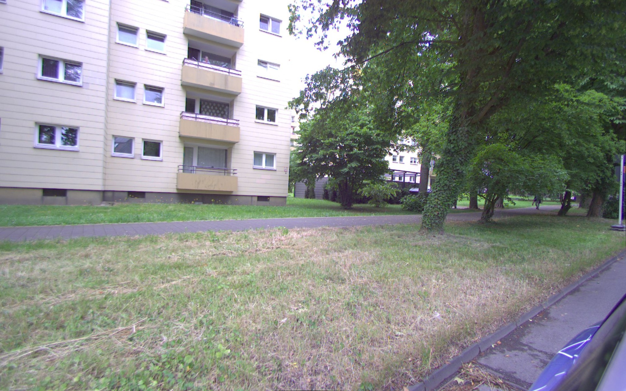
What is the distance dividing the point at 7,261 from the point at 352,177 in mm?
17314

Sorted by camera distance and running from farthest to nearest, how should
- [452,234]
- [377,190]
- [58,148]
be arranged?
1. [377,190]
2. [58,148]
3. [452,234]

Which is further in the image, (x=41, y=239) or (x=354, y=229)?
(x=354, y=229)

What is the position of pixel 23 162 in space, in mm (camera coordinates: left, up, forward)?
(11304, 1108, 12823)

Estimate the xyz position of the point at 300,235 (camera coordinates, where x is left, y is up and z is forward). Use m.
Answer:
(0.21, -1.04, 7.96)

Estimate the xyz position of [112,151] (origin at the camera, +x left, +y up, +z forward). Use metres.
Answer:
(9.52, 1.86, 15.67)

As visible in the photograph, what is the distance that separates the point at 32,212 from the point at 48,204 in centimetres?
214

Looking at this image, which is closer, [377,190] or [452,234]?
[452,234]

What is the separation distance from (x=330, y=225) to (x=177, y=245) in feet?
17.8

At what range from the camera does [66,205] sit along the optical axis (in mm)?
12466

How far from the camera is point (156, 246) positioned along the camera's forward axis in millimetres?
5780

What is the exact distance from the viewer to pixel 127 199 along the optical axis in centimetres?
1590

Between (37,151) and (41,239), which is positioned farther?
(37,151)

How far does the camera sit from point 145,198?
1631cm

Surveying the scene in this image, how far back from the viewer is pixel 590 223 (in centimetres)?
1469

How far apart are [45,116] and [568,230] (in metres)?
20.4

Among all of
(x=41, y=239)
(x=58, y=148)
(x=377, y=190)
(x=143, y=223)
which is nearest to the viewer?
(x=41, y=239)

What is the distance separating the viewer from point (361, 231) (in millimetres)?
9562

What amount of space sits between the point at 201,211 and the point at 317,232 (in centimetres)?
610

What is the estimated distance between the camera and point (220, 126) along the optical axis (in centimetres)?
1725

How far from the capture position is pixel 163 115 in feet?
54.4

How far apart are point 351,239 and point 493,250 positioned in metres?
2.96

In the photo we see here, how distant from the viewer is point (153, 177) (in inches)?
647
